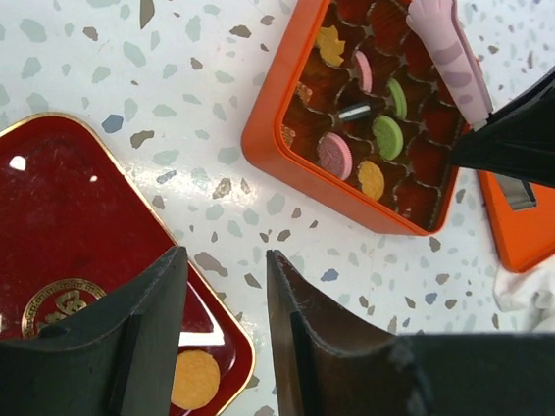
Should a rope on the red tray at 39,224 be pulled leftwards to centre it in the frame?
no
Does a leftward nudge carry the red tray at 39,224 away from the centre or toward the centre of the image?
away from the centre
